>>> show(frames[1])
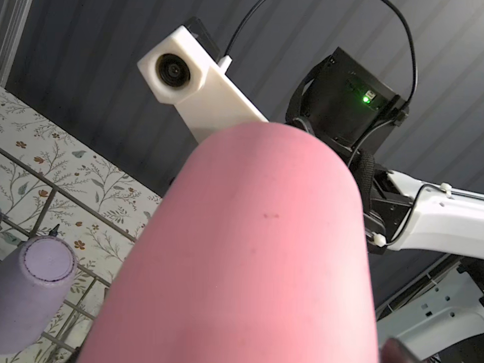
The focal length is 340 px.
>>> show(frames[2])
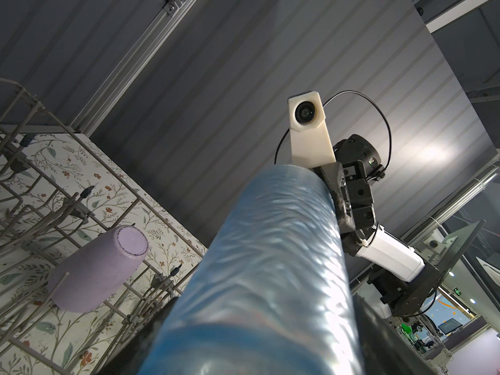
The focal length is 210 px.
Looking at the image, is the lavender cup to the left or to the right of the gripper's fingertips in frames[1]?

left

